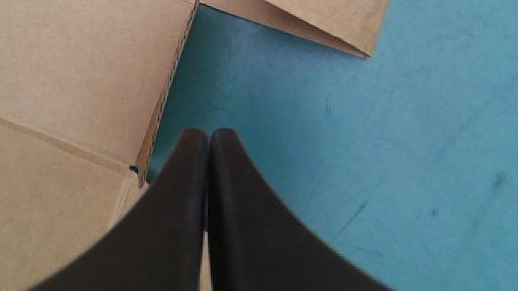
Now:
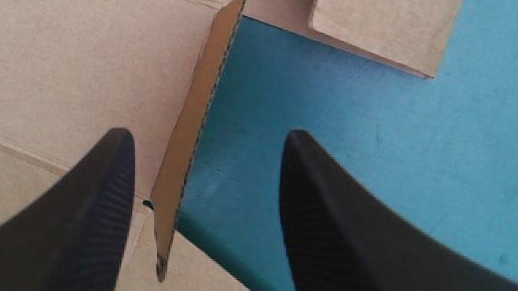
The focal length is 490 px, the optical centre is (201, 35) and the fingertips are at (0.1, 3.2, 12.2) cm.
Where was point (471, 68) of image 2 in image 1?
[401, 48]
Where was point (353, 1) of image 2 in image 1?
out of view
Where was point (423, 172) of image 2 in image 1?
[364, 138]
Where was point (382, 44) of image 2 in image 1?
[319, 18]
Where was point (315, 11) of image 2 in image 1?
out of view
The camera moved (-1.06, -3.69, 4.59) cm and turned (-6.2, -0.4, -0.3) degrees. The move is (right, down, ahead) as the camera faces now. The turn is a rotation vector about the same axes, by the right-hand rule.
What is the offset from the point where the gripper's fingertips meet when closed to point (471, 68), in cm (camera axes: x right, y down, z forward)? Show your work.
Match in image 1: (401, 48)
Lens distortion: small
Corrected for the turn = (401, 48) rotated by (6.2, 0.4, 0.3) degrees = (406, -4)
Shift in y = -4 − 68 = -72 px
Pixels from centre = -4 − 35 = -39 px
Depth = (focal length × move down − pixels from centre × move ahead) / shift = (490 × (-3.69) − (-39) × 4.59) / (-72) = (-1808.1 − (-179.01)) / (-72) = -1629.09 / (-72) = 22.6 cm
Right of the camera ≈ 12.3 cm
Down from the camera ≈ 1.5 cm
From the fingertips = (right, down, depth) − fingertips = (12.3, 1.5, 22.6) − (0.1, 3.2, 12.2) = (12.2, -1.7, 10.4) cm
Between the fingers? no
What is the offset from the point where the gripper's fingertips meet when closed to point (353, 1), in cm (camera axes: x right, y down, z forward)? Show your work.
Match in image 1: out of view, so can't triangulate
Depth by eye ≈ 17.4 cm
Right of the camera = (x − centre x) × depth / focal length = (353 − 201) × 17.4 / 490 = 5.4 cm
Down from the camera = (y − centre y) × depth / focal length = (1 − 35) × 17.4 / 490 = -1.2 cm
From the fingertips = (right, down, depth) − fingertips = (5.4, -1.2, 17.4) − (0.1, 3.2, 12.2) = (5.3, -4.4, 5.2) cm
Between the fingers? no
